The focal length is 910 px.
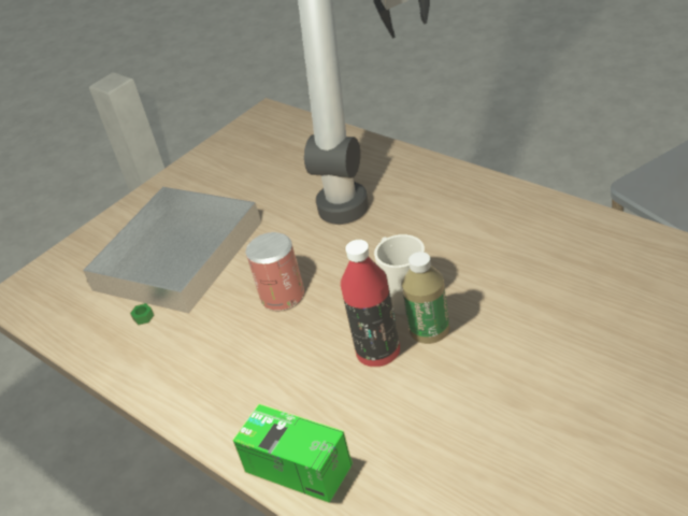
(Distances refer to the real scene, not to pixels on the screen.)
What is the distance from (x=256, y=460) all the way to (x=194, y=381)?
234mm

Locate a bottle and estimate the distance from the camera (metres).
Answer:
(425, 300), 1.309 metres

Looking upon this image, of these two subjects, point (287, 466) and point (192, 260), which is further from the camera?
point (192, 260)

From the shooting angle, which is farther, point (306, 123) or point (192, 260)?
point (306, 123)

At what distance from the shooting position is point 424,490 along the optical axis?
46.10 inches

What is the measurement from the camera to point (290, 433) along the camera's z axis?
1.187 m

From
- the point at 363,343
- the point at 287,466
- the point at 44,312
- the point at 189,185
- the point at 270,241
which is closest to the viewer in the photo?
the point at 287,466

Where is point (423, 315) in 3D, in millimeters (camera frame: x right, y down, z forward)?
(115, 84, 1329)

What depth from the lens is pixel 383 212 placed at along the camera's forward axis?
1.632 metres

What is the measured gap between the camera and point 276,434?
1.189 m

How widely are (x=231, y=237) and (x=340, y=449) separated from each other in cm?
53.2

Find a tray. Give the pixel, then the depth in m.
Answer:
[173,248], 1.646 m

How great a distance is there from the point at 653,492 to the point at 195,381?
67.3 centimetres

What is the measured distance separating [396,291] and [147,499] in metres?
1.129

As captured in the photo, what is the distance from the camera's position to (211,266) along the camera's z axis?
5.066ft

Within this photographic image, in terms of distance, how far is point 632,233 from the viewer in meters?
1.478

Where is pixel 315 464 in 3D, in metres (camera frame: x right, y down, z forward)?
(-0.036, 0.259, 1.142)

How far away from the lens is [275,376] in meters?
1.368

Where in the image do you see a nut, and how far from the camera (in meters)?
(142, 314), 1.501 meters

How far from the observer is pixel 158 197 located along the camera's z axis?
1713 millimetres
